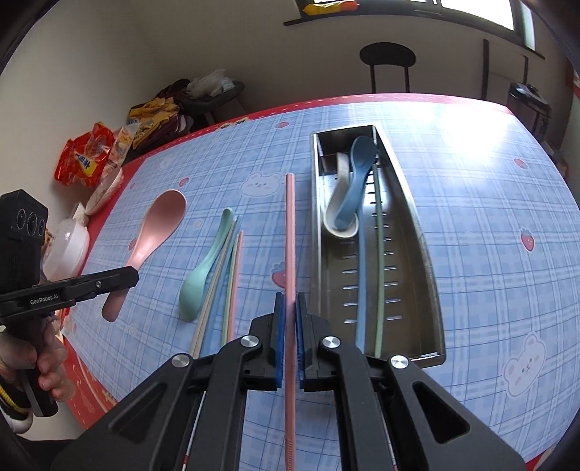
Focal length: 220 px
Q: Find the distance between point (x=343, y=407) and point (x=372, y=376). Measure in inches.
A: 0.9 inches
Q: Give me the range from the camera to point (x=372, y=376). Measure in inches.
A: 2.6 inches
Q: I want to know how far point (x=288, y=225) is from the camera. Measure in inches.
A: 5.5 inches
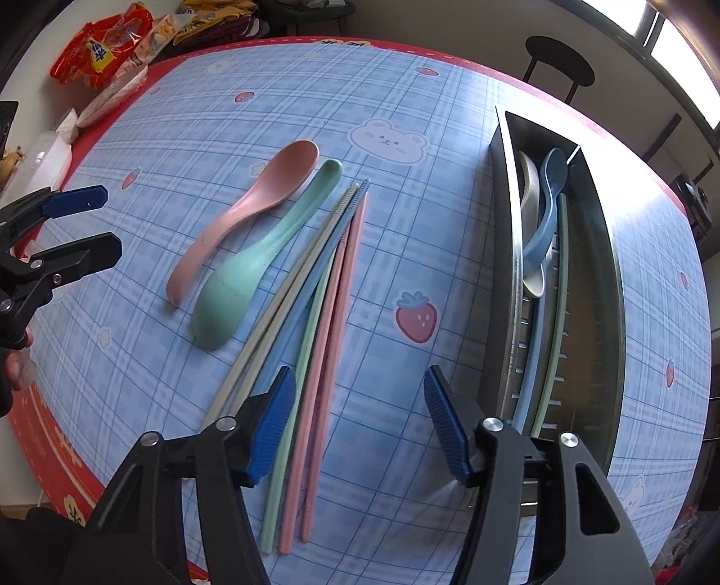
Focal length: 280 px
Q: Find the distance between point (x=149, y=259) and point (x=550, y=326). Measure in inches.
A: 11.9 inches
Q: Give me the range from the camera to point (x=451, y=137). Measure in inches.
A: 8.2 inches
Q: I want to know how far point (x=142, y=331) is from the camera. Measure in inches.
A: 6.2 inches
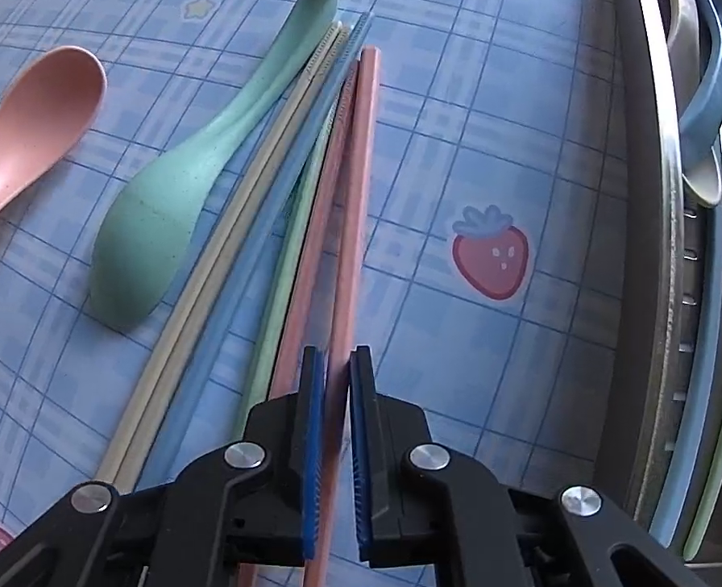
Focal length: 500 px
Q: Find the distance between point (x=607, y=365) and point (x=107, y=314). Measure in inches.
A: 6.4 inches
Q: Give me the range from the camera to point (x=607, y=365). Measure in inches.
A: 5.5 inches
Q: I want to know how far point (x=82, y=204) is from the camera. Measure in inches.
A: 6.6 inches
